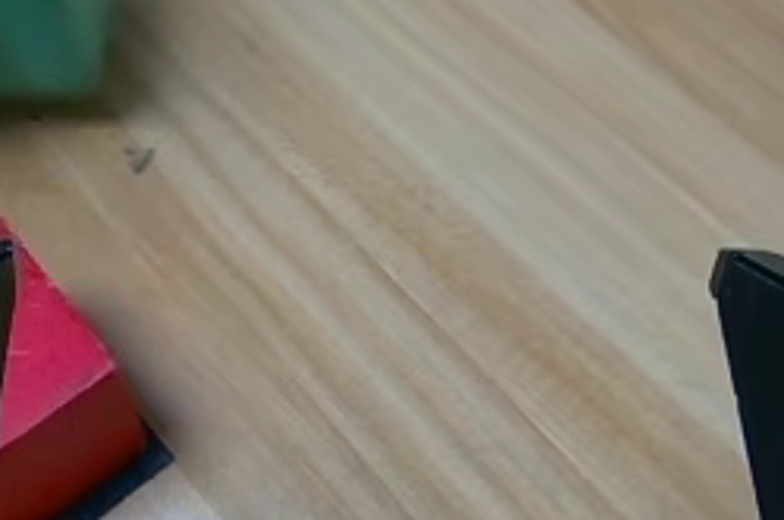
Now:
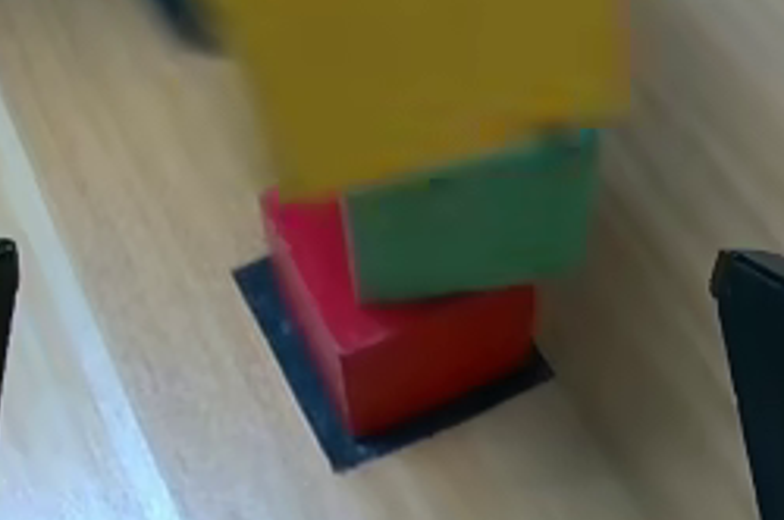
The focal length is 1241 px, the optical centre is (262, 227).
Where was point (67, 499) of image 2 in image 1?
out of view
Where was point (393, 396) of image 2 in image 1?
out of view
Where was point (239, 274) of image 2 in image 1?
out of view
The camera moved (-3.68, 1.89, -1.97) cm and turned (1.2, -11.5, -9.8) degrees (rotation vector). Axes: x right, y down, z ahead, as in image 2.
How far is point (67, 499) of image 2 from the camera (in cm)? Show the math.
Same point in image 1: out of view, so can't triangulate
Estimated depth ≈ 25.2 cm
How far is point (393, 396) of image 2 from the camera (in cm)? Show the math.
Same point in image 1: out of view, so can't triangulate
Estimated depth ≈ 24.1 cm
